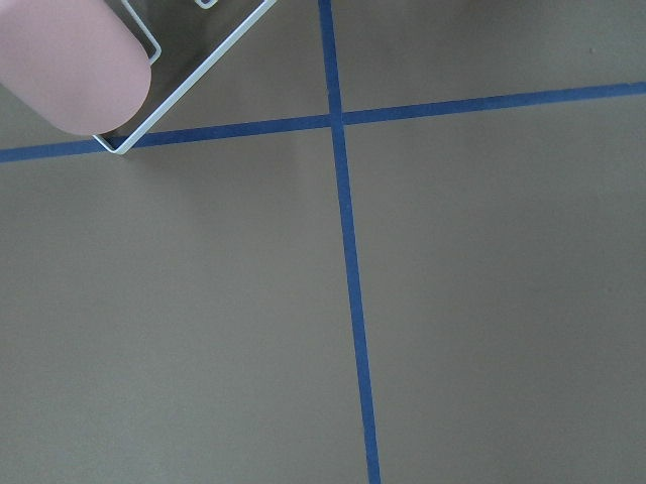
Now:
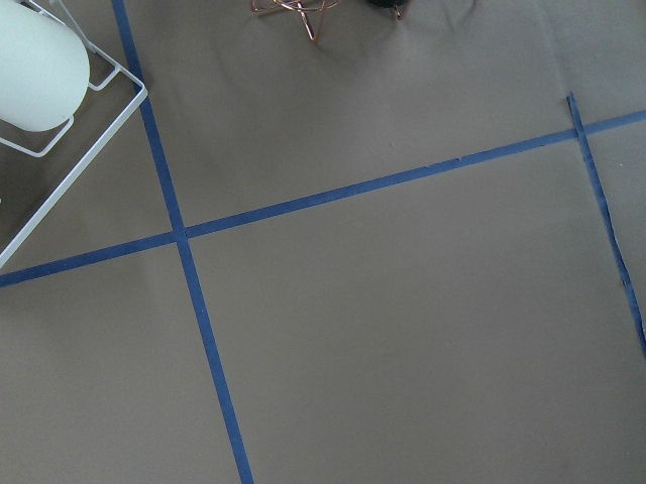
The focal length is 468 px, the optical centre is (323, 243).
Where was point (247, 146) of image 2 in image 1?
[426, 29]
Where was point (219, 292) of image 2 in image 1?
[367, 190]
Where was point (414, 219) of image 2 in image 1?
[600, 144]
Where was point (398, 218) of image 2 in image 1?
[581, 139]
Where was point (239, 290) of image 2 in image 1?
[389, 191]
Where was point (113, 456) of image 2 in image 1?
[238, 334]
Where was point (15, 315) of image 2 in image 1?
[161, 176]
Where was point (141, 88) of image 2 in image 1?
out of view
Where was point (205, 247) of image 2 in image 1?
[360, 137]
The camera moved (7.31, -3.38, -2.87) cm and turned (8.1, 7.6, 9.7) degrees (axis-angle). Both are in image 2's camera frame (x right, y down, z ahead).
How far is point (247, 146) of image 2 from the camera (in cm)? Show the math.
In image 1: (426, 29)
Lens distortion: small
Without the rotation = (426, 29) rotated by (-8.1, -7.6, -9.7) degrees = (330, 99)
Shift in x = 330 - 247 = 83 px
Pixels from centre = 330 - 323 = 7 px
Depth = (focal length * move right - pixels from centre * move ahead) / shift = (468 * 7.31 - 7 * (-2.87)) / 83 = (3421.08 - (-20.09)) / 83 = 3441.17 / 83 = 41.5 cm
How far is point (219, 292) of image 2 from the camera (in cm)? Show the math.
In image 1: (367, 190)
Lens distortion: small
Without the rotation = (367, 190) rotated by (-8.1, -7.6, -9.7) degrees = (301, 255)
Shift in x = 301 - 219 = 82 px
Pixels from centre = 301 - 323 = -22 px
Depth = (focal length * move right - pixels from centre * move ahead) / shift = (468 * 7.31 - (-22) * (-2.87)) / 82 = (3421.08 - 63.14) / 82 = 3357.94 / 82 = 41.0 cm
